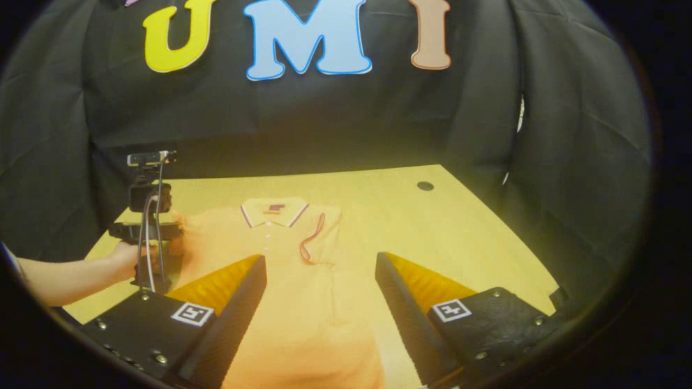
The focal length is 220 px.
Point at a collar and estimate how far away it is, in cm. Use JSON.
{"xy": [279, 210], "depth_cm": 55.2}
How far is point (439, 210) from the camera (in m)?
0.529
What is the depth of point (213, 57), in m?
0.532
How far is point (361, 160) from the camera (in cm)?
74.6
